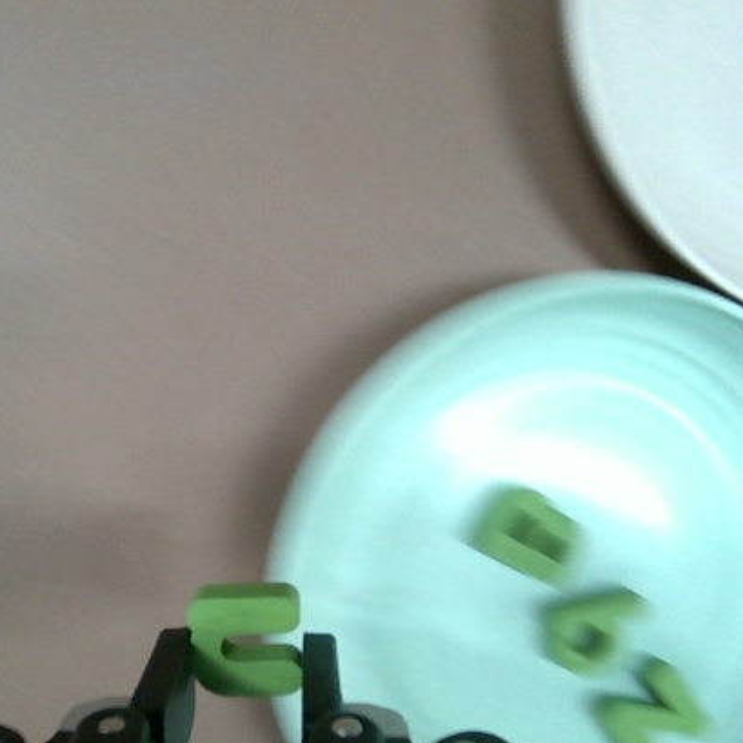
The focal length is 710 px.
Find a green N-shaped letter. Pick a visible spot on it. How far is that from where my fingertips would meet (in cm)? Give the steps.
Where the fingertips would meet: at (246, 693), depth ≈ 16.4 cm
Green N-shaped letter: at (226, 611), depth ≈ 14.3 cm
Forward = object depth - fingertip depth = 14.3 - 16.4 = -2.1 cm
Right of the fingertips ≈ -0.3 cm
Down from the fingertips ≈ -2.5 cm
Total distance = √(forward² + right² + down²) = √((-2.1)² + (-0.3)² + (-2.5)²) = 3.3 cm
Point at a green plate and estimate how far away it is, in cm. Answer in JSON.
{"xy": [698, 447], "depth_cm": 23.4}
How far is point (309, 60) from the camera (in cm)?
21.1
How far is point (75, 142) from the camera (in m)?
0.204
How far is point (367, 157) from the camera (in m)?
0.216
